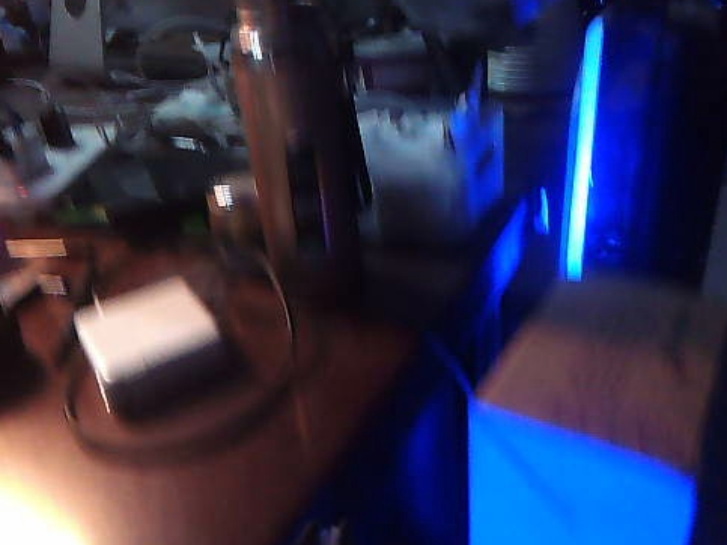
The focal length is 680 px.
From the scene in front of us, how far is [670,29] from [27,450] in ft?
2.055

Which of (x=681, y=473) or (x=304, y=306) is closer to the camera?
(x=681, y=473)

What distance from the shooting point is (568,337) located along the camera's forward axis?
16.18 inches

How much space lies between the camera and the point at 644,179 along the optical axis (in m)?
0.670

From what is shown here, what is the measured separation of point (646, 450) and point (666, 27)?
0.459 meters

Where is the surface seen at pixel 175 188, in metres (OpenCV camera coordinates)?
(-0.186, -0.083, 0.687)

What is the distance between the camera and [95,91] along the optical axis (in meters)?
1.267

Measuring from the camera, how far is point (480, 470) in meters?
0.383

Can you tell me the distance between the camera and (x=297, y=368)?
0.462 metres

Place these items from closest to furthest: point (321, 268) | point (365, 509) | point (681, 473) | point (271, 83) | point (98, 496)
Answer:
point (681, 473), point (98, 496), point (365, 509), point (271, 83), point (321, 268)

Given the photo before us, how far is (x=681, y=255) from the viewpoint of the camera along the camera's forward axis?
713 mm

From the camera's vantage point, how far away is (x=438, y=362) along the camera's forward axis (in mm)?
498

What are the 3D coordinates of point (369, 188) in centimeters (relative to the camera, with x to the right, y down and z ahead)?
(0.5, -6.6, 53.7)

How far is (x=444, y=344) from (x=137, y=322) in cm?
21.8

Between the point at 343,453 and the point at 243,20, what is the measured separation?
289 mm

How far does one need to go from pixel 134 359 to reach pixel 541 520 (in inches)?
10.39

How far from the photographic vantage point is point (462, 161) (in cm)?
56.7

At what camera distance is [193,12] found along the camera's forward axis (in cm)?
122.7

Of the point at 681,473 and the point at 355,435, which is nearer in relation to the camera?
the point at 681,473

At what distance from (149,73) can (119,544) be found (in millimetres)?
1119

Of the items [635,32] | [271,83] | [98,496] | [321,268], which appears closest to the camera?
[98,496]

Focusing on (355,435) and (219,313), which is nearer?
(355,435)

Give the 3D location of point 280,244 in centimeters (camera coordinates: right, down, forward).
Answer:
(-6.3, -2.1, 52.3)
